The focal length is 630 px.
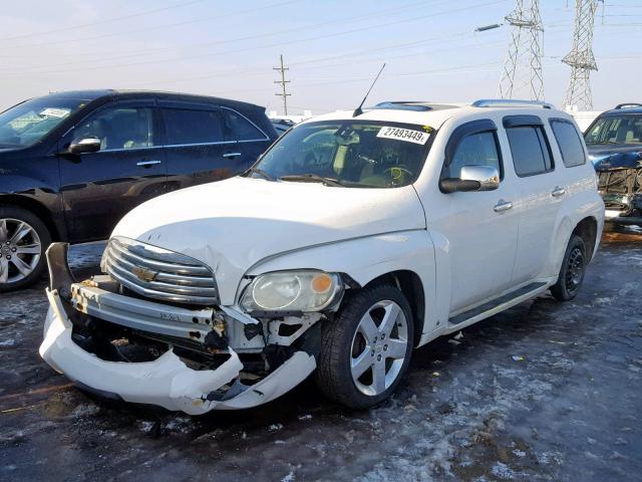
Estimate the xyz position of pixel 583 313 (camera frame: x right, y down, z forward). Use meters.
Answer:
(2.37, 0.66, 5.66)

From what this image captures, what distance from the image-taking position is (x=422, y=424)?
352cm

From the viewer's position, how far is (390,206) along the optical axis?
3816 mm

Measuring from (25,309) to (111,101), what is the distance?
226cm

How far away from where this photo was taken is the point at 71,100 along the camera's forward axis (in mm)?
6379

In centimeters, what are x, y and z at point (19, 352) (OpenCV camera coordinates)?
(-214, 79, 446)

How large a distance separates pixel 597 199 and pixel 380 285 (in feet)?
11.3

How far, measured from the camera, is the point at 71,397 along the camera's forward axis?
3.79 m

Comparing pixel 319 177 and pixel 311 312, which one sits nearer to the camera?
pixel 311 312

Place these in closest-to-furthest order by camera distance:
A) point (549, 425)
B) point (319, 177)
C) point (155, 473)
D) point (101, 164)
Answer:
point (155, 473), point (549, 425), point (319, 177), point (101, 164)

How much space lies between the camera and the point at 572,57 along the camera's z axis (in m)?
46.4

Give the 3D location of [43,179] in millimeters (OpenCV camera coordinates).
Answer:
(-2595, -577, 5867)

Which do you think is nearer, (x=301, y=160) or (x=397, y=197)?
(x=397, y=197)

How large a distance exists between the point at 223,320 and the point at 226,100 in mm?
4783

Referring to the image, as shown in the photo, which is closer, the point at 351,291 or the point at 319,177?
the point at 351,291

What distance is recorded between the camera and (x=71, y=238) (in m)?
6.15

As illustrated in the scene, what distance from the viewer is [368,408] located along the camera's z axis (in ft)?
12.0

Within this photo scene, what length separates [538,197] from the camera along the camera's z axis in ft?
16.5

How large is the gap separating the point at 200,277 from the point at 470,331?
8.96ft

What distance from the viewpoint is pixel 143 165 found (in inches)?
256

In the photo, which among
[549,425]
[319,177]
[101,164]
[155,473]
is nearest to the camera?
[155,473]

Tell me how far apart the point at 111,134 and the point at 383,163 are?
336 cm

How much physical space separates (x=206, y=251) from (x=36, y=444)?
1339 mm
